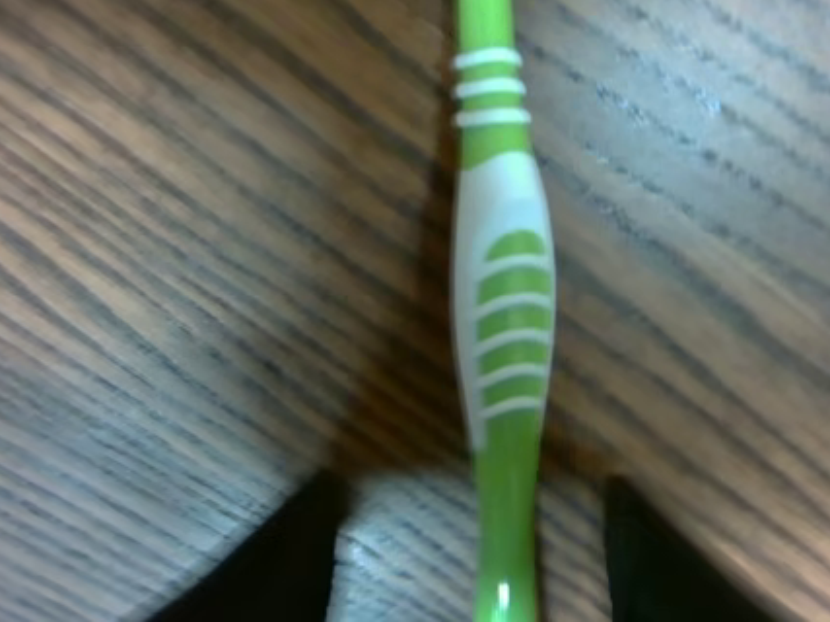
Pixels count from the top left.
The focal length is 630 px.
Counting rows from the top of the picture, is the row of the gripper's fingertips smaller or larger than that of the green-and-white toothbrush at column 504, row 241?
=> larger
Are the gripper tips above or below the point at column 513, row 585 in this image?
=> above
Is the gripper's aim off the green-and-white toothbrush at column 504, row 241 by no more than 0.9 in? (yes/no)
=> no
